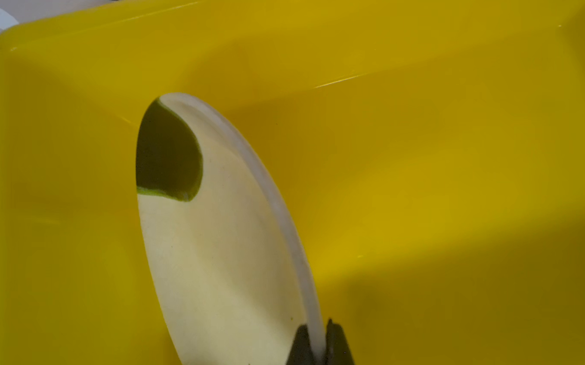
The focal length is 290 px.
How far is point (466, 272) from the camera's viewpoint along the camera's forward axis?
0.181 meters

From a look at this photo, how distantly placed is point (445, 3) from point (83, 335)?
0.829ft

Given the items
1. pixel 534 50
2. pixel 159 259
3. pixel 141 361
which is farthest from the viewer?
pixel 534 50

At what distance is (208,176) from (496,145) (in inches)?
7.58

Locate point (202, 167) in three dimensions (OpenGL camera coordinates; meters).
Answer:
(-0.037, 0.006, -0.126)

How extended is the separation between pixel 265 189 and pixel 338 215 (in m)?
0.123

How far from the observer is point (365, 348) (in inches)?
7.09

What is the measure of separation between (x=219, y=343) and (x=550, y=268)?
205mm

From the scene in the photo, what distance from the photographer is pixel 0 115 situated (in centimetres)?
13.5

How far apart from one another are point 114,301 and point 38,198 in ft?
0.207

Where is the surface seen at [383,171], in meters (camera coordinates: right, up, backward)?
(0.065, 0.007, -0.198)

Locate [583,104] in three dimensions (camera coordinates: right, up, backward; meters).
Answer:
(0.211, 0.053, -0.189)

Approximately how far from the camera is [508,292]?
17.5 cm

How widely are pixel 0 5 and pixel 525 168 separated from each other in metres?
0.356

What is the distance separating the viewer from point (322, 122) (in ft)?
0.684

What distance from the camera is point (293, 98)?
21.4cm

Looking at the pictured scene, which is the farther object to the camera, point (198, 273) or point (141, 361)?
point (141, 361)

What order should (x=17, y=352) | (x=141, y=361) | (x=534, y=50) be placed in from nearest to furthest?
(x=17, y=352) < (x=141, y=361) < (x=534, y=50)

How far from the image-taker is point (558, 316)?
6.66 inches

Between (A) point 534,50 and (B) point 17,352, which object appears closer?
(B) point 17,352

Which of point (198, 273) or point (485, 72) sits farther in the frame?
point (485, 72)

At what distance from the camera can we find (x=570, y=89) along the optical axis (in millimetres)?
192

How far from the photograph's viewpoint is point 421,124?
0.658 ft
